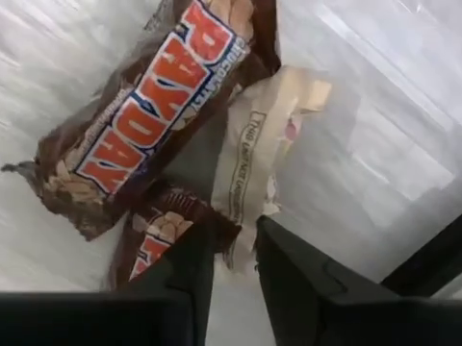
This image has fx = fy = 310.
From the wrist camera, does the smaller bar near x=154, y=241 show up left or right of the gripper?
Left, as far as I can tell.
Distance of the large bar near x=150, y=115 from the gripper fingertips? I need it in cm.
That's about 5.1 centimeters.
